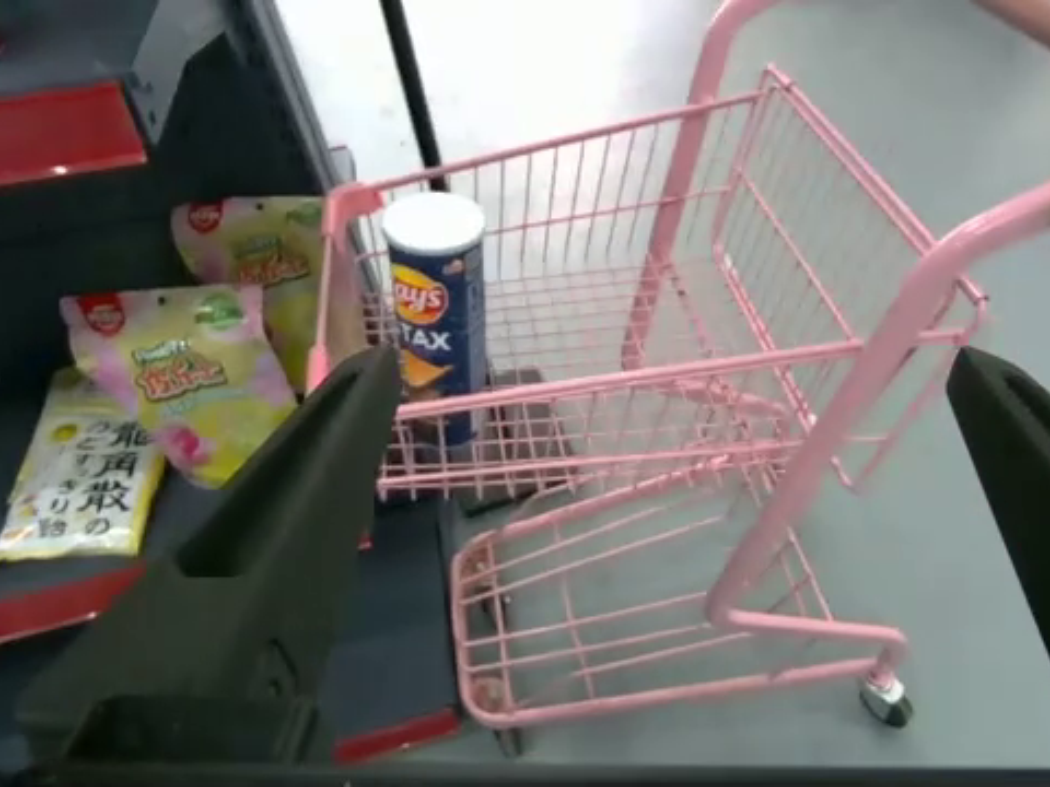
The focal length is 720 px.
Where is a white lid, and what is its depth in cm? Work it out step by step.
Location: (432, 219)
Edges: (381, 224), (484, 224)
Span in pixels = 484 - 381 = 103 px
True span: about 6.6 cm
Distance from the camera = focal length * true span / span in pixels = 720 * 6.6 / 103 = 46.1 cm
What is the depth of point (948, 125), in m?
2.211
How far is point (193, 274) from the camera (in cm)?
72.9
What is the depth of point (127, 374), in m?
0.622
